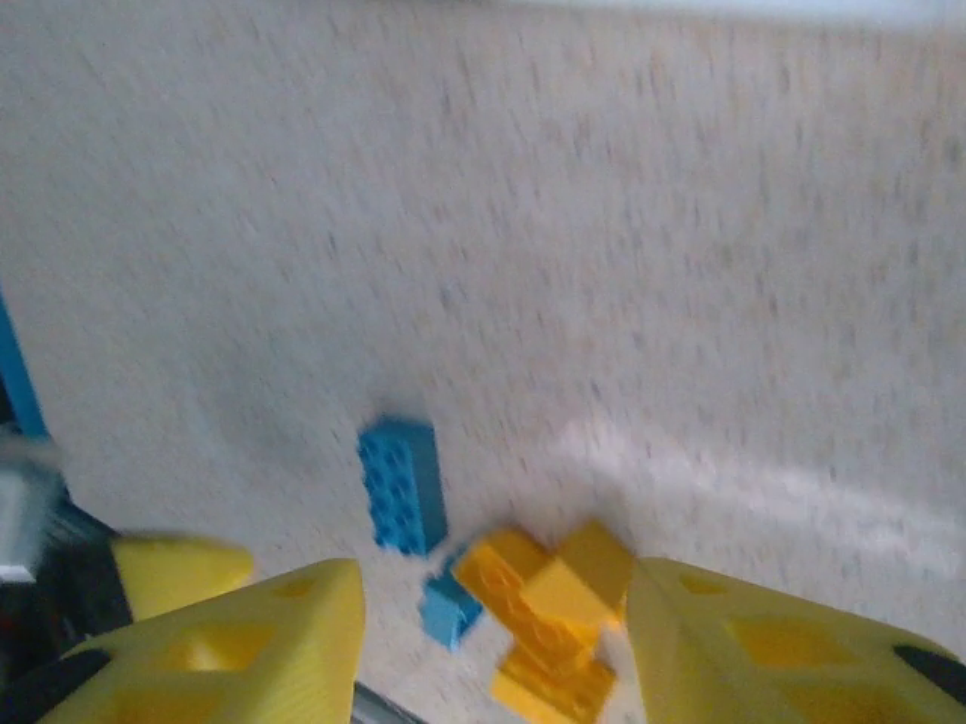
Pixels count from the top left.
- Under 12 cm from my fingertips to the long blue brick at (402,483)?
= No.
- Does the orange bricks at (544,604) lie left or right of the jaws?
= right
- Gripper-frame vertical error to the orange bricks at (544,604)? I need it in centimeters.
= 11.4 down
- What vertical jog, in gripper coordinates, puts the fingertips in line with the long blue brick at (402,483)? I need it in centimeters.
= 9.3 down
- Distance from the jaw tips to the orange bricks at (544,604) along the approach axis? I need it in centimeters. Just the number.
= 9.9
